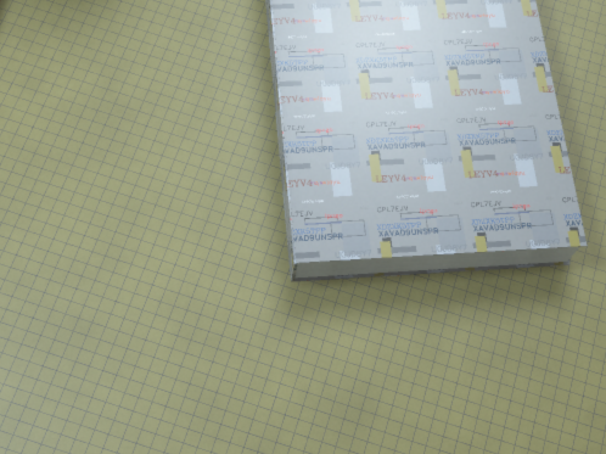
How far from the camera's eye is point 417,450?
0.562m

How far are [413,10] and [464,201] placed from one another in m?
0.134

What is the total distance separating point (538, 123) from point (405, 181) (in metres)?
0.093

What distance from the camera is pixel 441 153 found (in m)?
0.599

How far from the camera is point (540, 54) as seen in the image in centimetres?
63.2

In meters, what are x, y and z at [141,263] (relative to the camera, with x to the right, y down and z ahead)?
(-0.094, 0.021, 0.592)

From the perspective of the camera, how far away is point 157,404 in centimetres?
56.1

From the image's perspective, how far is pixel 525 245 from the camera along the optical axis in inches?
22.83

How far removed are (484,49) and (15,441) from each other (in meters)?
0.361

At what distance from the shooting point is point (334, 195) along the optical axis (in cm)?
58.3

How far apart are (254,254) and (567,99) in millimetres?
232

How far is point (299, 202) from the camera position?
58.0 cm

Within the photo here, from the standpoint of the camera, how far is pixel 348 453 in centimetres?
55.8

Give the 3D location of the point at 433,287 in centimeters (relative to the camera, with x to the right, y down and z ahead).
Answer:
(7.8, 3.6, 60.0)

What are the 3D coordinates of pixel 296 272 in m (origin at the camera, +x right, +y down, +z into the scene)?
(-0.004, 0.026, 0.585)

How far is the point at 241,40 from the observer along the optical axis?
2.153 ft
